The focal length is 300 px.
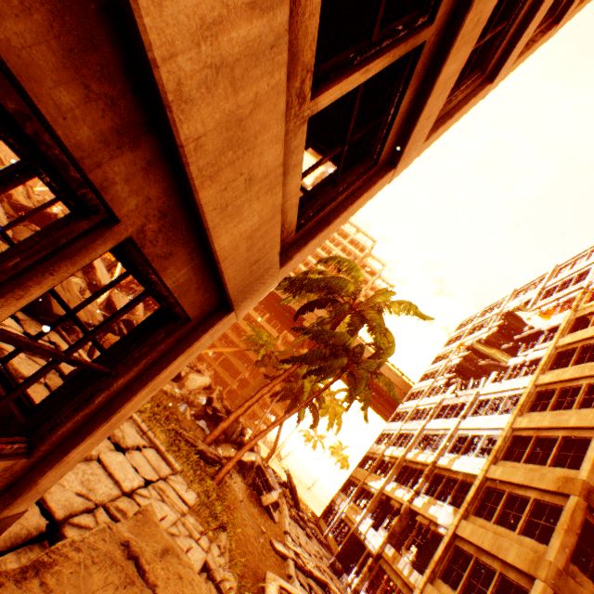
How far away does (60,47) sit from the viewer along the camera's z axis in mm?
912

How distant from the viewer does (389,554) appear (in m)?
16.3

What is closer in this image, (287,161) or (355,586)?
(287,161)

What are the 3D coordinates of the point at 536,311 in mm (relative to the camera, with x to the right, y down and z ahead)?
(18971, 1138, 23484)

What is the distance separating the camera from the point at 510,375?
26234 mm

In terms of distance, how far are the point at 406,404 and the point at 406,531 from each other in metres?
16.9

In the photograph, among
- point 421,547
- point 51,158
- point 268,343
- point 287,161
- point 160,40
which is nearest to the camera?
point 160,40

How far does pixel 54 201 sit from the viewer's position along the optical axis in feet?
11.8

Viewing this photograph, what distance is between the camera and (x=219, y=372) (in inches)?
2158

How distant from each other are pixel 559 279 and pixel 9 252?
3203 centimetres

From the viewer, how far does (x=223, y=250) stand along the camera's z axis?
2.14m

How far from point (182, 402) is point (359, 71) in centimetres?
1899

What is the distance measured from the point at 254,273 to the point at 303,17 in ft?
6.08

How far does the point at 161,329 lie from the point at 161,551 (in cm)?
266

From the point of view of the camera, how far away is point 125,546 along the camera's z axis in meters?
2.96

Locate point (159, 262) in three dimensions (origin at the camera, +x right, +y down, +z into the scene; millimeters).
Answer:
(-887, -224, 1911)

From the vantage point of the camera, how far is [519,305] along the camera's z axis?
28.6 meters

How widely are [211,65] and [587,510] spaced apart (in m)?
15.9

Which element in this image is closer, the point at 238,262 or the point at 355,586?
the point at 238,262

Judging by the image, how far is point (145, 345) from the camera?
264cm

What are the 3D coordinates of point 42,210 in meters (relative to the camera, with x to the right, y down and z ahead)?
(-3.05, -1.04, 3.55)

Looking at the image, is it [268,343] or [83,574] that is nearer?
[83,574]

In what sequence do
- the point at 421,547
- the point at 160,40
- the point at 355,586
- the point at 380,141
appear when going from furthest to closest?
the point at 421,547 → the point at 355,586 → the point at 380,141 → the point at 160,40
